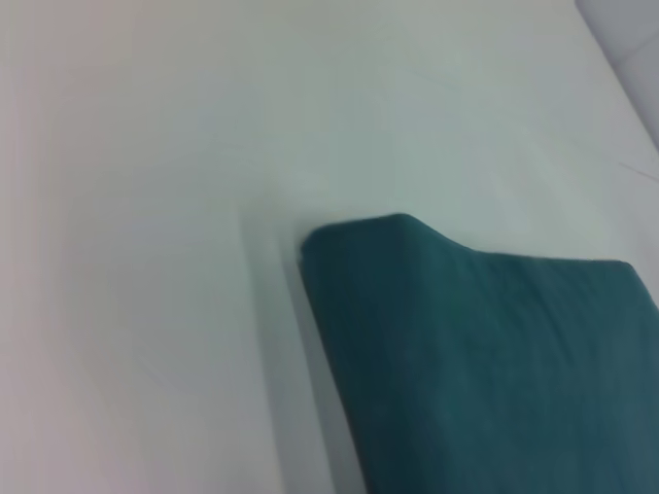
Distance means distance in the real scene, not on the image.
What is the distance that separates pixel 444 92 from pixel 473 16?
0.168 m

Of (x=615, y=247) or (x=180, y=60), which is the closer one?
(x=180, y=60)

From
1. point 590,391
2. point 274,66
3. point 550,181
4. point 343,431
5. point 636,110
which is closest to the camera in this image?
point 343,431

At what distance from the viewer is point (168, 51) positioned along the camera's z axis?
0.911 feet

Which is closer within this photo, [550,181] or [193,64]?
[193,64]

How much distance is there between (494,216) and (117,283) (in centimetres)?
27.5

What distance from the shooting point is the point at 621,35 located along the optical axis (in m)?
0.869

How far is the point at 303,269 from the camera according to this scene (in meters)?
0.258

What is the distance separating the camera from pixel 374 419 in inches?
8.78

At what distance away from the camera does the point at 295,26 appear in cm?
36.1

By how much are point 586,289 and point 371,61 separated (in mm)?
195

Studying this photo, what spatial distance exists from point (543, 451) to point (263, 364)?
115 millimetres

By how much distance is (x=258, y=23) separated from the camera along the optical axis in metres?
0.337

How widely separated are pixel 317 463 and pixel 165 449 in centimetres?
5.8

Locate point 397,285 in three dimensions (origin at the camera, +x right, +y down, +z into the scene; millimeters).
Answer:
(29, 13, 240)

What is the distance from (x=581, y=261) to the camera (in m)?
0.320

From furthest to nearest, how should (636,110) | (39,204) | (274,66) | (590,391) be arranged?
(636,110) → (274,66) → (590,391) → (39,204)

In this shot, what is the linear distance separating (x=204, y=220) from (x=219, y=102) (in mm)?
69

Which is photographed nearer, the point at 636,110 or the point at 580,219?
the point at 580,219

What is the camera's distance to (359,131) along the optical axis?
35.2cm

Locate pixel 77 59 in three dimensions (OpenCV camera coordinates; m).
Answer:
(-0.093, -0.073, 0.240)

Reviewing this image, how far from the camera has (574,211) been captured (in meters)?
0.511

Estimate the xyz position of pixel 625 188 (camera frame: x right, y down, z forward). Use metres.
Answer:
(0.304, -0.063, 0.635)
